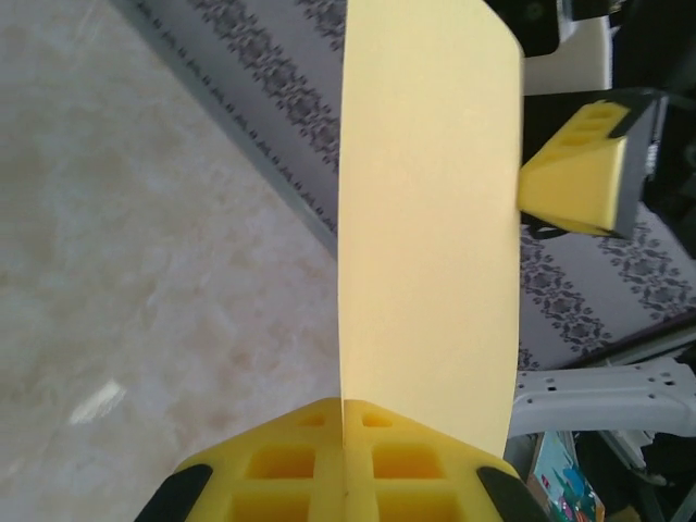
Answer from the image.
For this image, determine the depth of the point at (24, 172). Tell me briefly.
Looks like 380 mm.

Compared to the point at (132, 383), how much farther from the lens is the point at (213, 177)? Tell me briefly.
That's about 211 mm.

How far does the point at (145, 367) sit from the point at (132, 383)? Tell me briefly.
I get 19 mm.

